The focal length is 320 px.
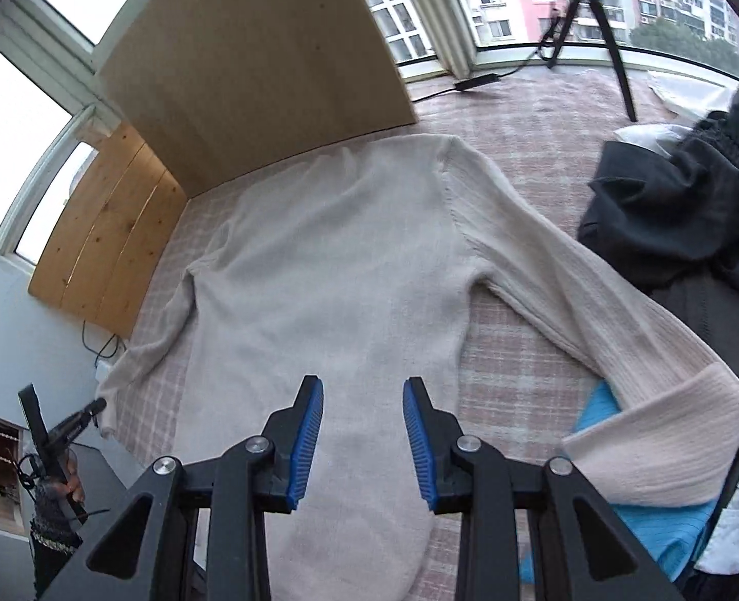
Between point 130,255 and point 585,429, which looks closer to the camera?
point 585,429

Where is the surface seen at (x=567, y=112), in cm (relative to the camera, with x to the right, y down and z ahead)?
(24.3, -22.8, 27.7)

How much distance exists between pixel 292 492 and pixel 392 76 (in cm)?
42.1

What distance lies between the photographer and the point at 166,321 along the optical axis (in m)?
0.44

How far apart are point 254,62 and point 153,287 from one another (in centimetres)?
45.5

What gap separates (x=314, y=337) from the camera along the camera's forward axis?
297 millimetres

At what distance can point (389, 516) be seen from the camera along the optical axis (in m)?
0.20

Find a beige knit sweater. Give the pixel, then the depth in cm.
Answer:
[341, 248], 33.1 cm

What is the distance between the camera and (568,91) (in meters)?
0.29

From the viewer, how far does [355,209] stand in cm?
34.8

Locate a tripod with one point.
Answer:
[602,28]

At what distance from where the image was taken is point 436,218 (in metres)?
0.30

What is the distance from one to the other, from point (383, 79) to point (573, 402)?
0.40 meters

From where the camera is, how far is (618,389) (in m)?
0.15

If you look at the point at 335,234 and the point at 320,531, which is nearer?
the point at 320,531

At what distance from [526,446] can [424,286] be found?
0.510 feet

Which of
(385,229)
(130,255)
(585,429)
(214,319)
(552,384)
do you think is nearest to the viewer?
(585,429)

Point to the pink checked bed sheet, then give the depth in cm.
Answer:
(515, 371), 21.0 cm

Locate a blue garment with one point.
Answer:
[669, 530]

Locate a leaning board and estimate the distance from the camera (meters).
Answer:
(105,238), 0.462 meters

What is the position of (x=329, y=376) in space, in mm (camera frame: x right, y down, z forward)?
(-36, 67, 272)

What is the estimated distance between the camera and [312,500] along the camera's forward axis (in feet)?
0.75

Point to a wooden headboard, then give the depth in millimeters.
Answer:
[259,64], 331 millimeters
